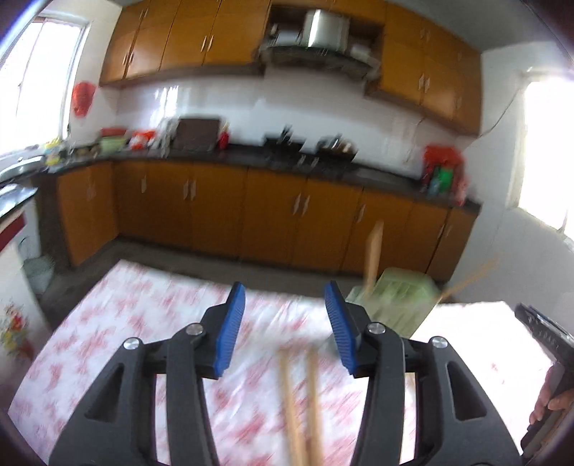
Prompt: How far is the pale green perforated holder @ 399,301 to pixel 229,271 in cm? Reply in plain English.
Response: Around 141 cm.

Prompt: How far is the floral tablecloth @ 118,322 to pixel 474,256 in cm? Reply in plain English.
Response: Around 221 cm.

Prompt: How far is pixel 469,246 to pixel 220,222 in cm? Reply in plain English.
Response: Around 210 cm.

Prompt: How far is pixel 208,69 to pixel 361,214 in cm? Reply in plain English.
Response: Around 163 cm.

